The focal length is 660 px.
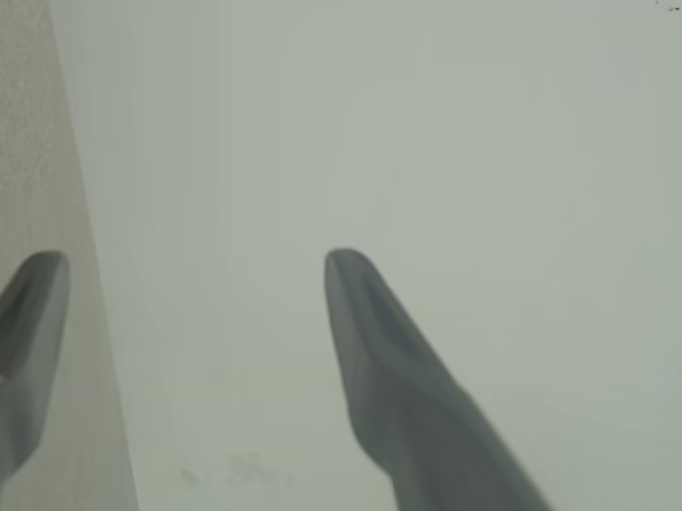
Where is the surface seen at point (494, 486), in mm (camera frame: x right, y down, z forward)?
(15, 23, 70)

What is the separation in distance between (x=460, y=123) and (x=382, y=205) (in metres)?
0.117

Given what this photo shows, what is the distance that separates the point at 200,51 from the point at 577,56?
35.6 cm

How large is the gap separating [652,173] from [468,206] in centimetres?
18.7

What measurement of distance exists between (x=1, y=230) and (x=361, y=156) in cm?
45.4

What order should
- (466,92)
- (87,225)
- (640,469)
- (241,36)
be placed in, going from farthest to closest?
(640,469) > (466,92) > (241,36) > (87,225)

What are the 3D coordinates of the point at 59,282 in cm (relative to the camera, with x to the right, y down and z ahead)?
(-4.3, 0.4, 9.5)

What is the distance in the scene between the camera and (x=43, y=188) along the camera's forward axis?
33.0cm

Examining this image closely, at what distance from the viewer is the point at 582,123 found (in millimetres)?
690

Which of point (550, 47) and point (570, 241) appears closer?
point (550, 47)

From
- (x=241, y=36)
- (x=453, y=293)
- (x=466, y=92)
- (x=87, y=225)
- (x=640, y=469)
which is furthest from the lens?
(x=640, y=469)

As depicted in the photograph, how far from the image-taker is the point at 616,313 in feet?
2.744

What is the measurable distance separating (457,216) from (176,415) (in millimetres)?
462

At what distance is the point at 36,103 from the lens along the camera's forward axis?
319 millimetres

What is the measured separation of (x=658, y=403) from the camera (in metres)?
0.933

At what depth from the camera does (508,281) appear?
795mm

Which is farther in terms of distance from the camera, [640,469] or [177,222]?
[640,469]

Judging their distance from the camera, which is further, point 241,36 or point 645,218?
point 645,218

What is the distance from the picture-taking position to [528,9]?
617 millimetres

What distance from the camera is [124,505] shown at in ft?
1.708

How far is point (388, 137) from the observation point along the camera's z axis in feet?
2.212

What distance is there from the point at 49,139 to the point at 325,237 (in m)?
0.422

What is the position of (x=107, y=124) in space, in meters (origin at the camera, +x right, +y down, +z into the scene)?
(-0.237, -0.134, 0.631)
